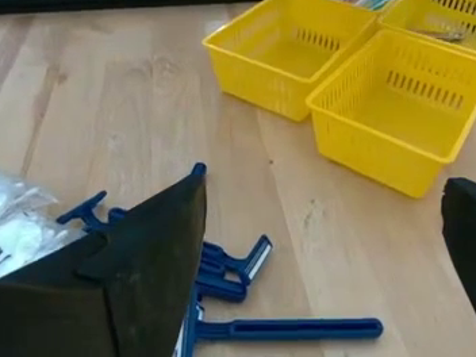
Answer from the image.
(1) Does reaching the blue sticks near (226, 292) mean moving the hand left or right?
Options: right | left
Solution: left
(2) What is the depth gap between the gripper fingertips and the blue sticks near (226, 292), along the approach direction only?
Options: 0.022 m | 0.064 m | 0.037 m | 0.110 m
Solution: 0.110 m
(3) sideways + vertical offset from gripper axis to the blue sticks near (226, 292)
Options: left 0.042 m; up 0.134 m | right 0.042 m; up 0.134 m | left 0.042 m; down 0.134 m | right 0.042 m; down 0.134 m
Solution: left 0.042 m; down 0.134 m
